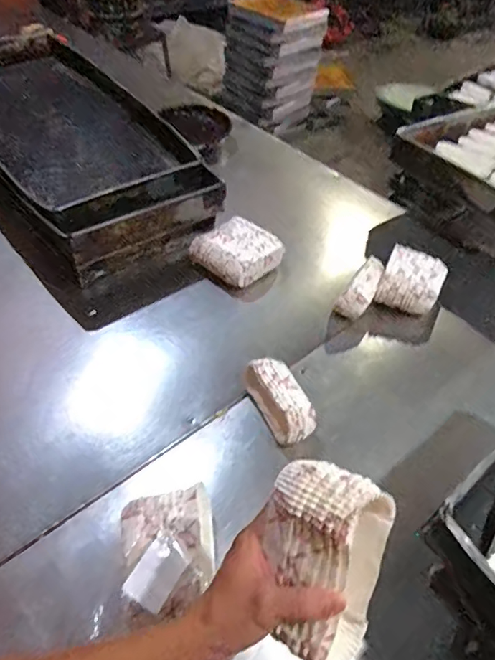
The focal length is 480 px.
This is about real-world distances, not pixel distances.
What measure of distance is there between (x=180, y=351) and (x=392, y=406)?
39.5cm

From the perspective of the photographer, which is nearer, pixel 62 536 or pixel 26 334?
pixel 62 536

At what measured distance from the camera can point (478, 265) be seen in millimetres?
1132

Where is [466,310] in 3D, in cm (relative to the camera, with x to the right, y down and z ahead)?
(52.0, -4.7, 112.8)

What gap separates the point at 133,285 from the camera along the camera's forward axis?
1112 mm

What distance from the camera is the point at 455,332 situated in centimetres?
94.2

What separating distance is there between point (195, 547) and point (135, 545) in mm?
74

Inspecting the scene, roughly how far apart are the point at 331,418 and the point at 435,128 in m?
0.91

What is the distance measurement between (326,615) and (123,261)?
0.83 metres

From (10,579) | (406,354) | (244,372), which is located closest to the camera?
(10,579)

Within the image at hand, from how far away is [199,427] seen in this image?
2.569 ft

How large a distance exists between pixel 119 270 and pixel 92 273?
7.6 cm

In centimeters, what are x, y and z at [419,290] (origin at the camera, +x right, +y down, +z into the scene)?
(34.4, -8.0, 95.3)

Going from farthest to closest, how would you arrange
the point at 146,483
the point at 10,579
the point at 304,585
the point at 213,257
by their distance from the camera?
the point at 213,257 > the point at 146,483 > the point at 10,579 > the point at 304,585

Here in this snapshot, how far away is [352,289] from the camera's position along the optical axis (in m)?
0.95

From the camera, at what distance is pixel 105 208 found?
3.170 ft

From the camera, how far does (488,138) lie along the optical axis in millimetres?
1361

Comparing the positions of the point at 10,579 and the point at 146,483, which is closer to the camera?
the point at 10,579

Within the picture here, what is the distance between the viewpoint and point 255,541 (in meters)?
0.41

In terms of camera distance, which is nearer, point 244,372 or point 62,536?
point 62,536

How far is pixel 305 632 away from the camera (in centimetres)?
36.9

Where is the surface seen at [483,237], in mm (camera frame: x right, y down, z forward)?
(555, -217, 1117)

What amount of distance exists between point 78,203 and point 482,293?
0.92m
